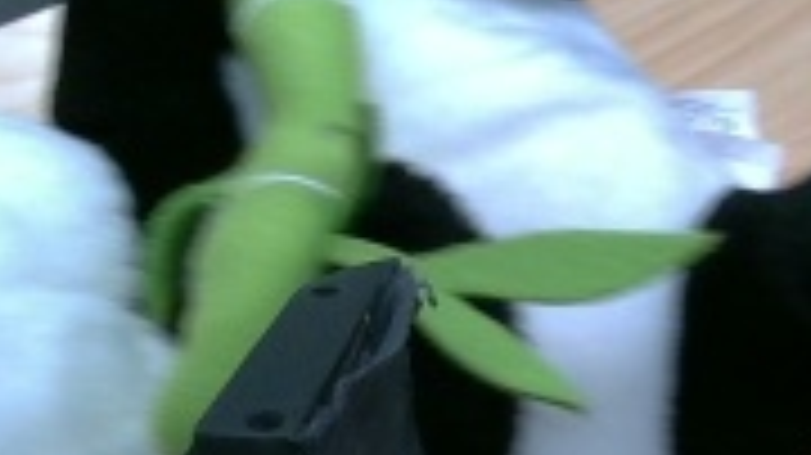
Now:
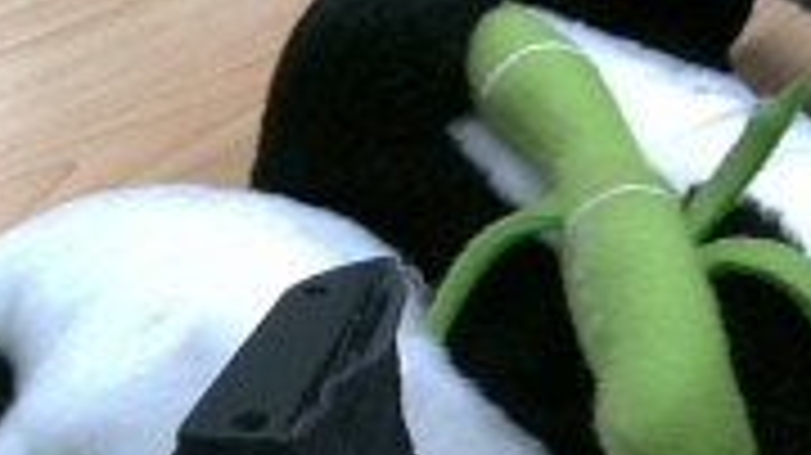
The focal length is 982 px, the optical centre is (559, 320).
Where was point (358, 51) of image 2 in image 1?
moved
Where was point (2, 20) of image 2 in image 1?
[651, 63]
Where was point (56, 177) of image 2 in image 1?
hidden
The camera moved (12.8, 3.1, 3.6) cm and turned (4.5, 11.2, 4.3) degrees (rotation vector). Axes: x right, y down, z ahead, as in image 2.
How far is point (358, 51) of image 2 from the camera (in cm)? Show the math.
Same point in image 1: it moved, so can't triangulate
Estimated depth: about 15.4 cm
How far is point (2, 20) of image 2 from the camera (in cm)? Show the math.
Same point in image 1: (651, 63)
Lens distortion: small
Without the rotation = (651, 63) rotated by (-4.5, -11.2, -4.3) degrees = (442, 145)
Shift in x = 442 - 2 = 440 px
Pixels from centre = 442 - 559 = -117 px
Depth = (focal length * move right - pixels from centre * move ahead) / shift = (982 * 12.8 - (-117) * 3.6) / 440 = (12569.6 - (-421.2)) / 440 = 12990.8 / 440 = 29.5 cm
